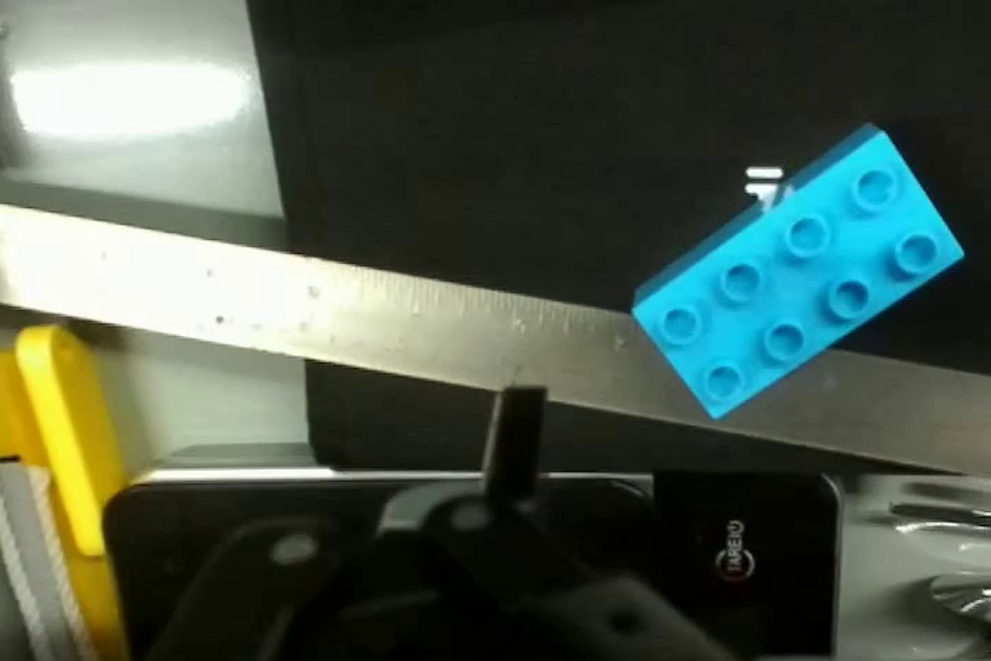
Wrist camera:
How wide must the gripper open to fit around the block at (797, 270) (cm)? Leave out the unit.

3.7

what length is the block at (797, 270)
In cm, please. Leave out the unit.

6.9

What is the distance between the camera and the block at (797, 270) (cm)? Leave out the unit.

23.4

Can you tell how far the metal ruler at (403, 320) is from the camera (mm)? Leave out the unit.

246

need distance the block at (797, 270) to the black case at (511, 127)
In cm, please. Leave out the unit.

7.5

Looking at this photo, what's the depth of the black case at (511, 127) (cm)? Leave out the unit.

23.9

